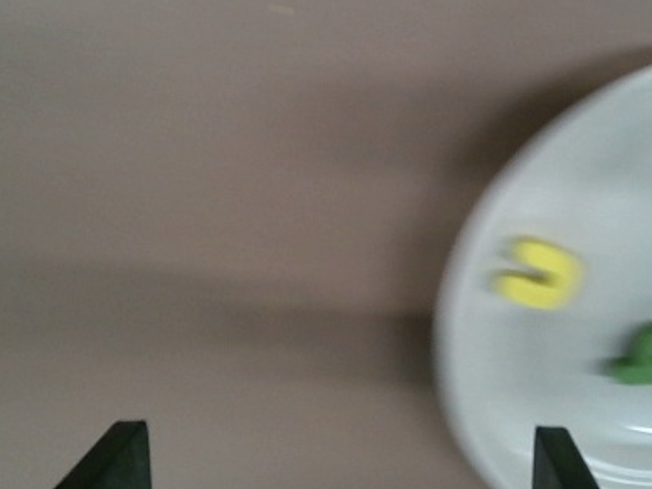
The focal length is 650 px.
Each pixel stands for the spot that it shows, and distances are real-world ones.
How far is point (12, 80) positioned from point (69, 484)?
0.149 metres

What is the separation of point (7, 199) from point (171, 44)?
82 millimetres

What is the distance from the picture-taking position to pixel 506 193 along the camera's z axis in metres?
0.206

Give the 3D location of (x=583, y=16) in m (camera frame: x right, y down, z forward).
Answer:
(0.084, -0.075, 0.202)

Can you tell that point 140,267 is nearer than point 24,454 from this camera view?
Yes

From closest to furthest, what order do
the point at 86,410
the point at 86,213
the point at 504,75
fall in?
the point at 504,75 → the point at 86,213 → the point at 86,410

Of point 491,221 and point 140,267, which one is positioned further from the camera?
point 140,267

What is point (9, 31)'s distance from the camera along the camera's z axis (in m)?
0.218

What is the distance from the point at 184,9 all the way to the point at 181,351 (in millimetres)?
126

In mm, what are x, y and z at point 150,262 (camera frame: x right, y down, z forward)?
(-63, 6, 246)

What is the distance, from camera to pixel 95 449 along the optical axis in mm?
141

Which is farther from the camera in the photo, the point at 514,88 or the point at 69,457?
the point at 69,457

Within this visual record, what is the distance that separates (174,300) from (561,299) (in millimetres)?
143

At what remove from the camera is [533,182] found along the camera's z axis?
211mm

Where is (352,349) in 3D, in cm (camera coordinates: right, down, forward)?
(1.1, 4.0, 25.4)

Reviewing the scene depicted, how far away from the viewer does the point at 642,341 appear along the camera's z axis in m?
0.238

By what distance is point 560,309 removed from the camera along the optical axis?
0.777 ft

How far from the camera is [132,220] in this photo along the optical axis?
240 millimetres

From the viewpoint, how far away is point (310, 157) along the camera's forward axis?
8.93 inches

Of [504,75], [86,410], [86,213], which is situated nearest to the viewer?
[504,75]

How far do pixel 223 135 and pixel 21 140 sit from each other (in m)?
0.069

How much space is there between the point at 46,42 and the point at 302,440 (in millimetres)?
175

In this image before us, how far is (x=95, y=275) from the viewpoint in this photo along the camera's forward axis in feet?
0.818
